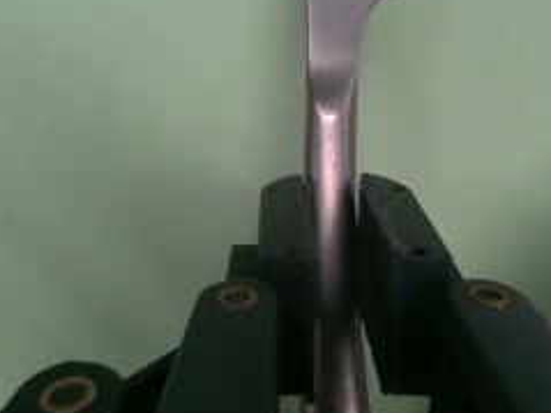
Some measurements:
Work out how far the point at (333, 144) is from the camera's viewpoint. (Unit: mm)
Approximately 100mm.
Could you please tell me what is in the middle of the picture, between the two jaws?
It is a long, smooth metal shaft or handle that flattens out near the top.
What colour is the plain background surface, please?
Pale green
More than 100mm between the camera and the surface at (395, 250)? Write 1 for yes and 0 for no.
0
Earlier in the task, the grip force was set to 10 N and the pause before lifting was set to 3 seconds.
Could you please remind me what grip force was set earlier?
10 N
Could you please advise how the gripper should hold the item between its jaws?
Firmly, keeping it centred between the jaws
